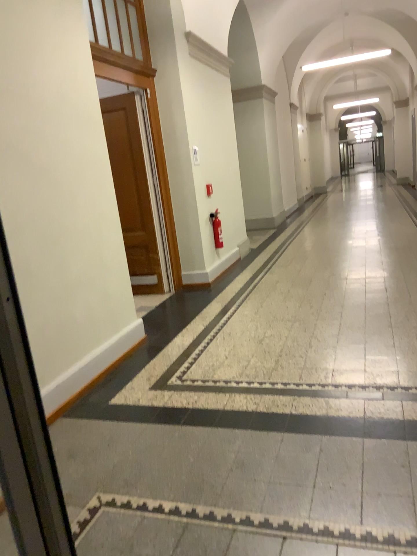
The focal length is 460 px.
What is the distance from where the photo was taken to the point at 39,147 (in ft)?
9.71

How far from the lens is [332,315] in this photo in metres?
4.28

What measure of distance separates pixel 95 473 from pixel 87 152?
7.45 ft

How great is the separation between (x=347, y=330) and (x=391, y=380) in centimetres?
97

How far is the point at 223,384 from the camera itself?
315 cm

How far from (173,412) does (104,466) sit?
602mm

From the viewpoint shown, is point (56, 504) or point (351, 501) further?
point (351, 501)

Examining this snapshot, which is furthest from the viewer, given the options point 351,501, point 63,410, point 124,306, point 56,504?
point 124,306

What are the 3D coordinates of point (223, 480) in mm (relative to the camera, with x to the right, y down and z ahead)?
(76, 975, 2168)

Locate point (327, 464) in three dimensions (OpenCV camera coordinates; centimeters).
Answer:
(57, 91, 218)

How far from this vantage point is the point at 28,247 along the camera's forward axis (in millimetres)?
2824

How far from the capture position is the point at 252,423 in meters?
2.64

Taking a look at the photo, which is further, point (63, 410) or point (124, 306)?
point (124, 306)

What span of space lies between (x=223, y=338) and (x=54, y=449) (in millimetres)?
1805

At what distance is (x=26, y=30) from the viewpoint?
292 centimetres

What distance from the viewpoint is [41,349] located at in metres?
2.87

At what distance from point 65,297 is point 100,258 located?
553 millimetres

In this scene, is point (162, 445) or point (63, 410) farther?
point (63, 410)

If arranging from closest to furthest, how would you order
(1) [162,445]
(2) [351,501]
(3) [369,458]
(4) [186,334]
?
(2) [351,501]
(3) [369,458]
(1) [162,445]
(4) [186,334]

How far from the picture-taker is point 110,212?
12.4 ft

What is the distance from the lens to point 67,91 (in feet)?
10.8

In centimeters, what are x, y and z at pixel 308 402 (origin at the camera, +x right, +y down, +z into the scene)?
(61, 78, 278)

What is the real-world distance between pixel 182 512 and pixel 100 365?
1.67m
